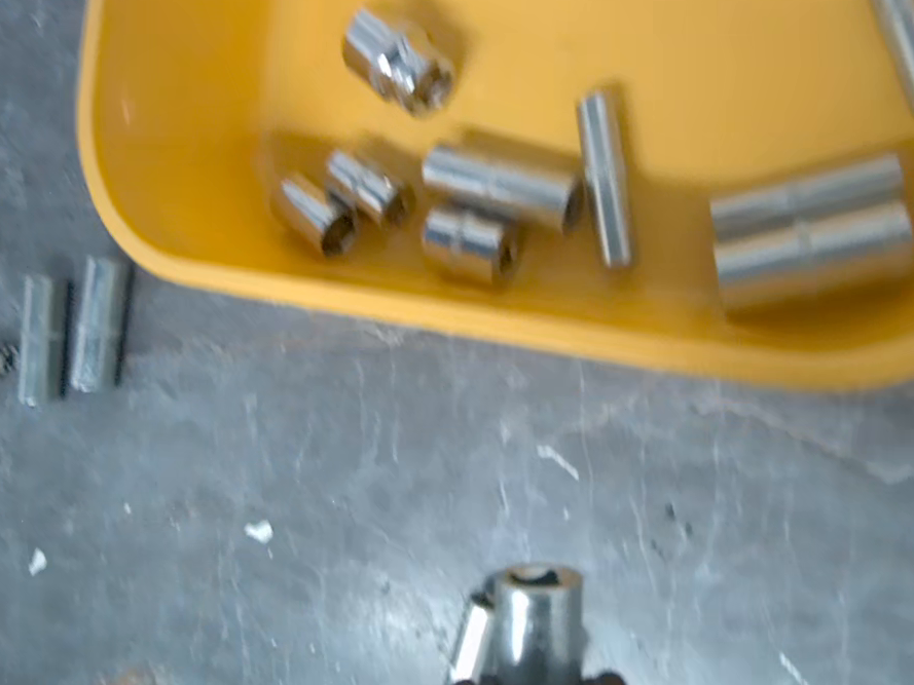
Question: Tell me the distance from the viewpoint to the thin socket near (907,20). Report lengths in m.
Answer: 0.171m

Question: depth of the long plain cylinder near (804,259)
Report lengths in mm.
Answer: 170mm

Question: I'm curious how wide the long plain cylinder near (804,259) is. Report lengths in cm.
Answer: 1.7cm

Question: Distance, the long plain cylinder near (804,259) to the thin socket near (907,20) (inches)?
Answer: 2.4in

